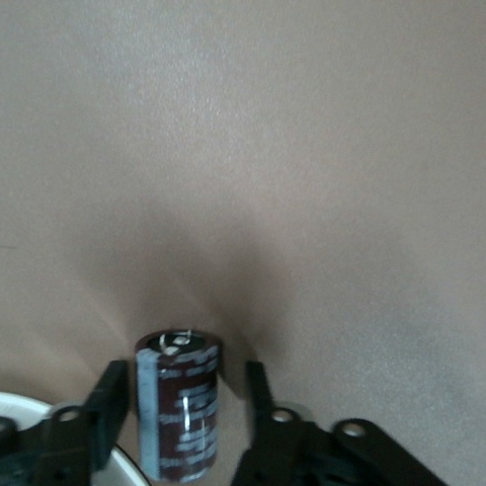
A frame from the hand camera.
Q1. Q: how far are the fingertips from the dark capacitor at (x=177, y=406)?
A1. 3.0 centimeters

